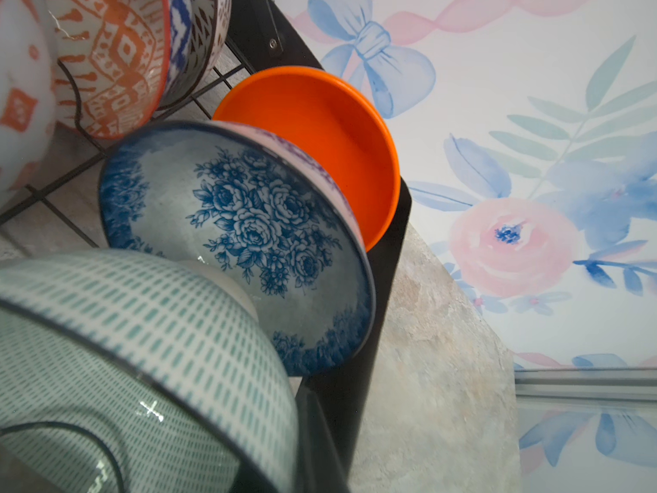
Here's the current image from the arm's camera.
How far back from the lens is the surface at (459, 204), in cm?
~36 centimetres

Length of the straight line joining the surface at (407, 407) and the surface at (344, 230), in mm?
~246 millimetres

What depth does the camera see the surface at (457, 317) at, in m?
~0.41 metres

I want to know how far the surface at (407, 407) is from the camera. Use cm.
~28 centimetres

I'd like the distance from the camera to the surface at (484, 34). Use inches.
~10 inches

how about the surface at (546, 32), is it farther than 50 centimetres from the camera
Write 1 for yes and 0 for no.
0

